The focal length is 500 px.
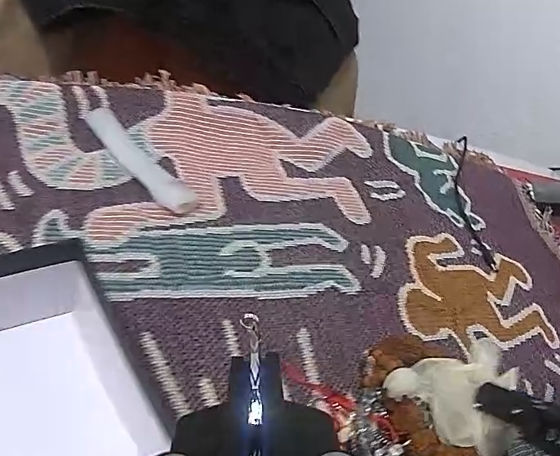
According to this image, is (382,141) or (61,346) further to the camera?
(382,141)

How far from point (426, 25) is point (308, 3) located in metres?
0.842

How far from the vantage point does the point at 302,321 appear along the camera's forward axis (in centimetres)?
31.7

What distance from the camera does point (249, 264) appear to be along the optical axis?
1.100 ft

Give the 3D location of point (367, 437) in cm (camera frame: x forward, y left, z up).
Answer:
(24.9, -4.8, -11.1)

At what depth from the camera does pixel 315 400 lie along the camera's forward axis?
0.911 feet

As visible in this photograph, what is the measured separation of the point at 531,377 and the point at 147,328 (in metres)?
0.298

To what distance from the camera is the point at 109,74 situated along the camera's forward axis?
21.01 inches

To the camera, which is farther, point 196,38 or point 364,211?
point 196,38

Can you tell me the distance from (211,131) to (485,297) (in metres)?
0.275

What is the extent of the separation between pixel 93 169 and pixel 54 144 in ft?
0.135

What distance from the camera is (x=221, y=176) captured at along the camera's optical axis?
1.289ft

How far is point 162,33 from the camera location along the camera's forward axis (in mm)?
551

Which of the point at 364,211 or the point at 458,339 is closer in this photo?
the point at 458,339

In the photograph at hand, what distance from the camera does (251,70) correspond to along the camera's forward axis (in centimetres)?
59.5

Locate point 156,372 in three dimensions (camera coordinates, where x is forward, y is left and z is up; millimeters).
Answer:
(254, 66, -77)

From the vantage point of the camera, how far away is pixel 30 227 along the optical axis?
0.290 metres

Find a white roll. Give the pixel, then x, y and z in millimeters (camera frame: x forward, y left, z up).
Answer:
[140, 161], at (359, 103, 50)

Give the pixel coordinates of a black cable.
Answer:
[481,243]

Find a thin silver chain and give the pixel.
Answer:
(251, 330)
